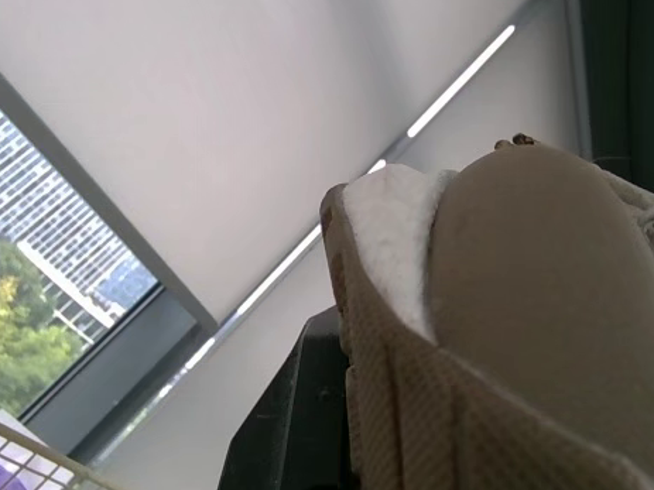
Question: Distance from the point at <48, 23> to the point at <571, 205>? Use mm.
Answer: Best guess: 957 mm.

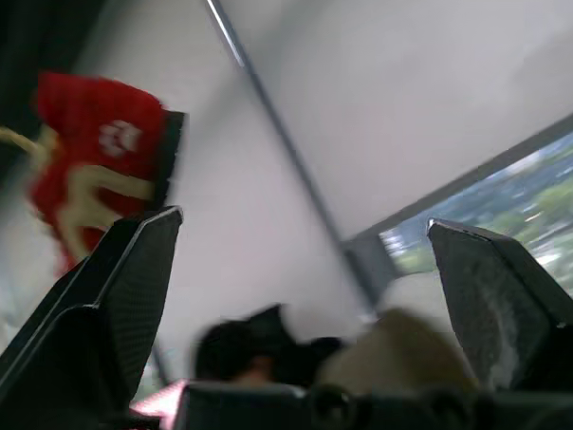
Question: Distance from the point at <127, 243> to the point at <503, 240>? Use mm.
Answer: Best guess: 79 mm.

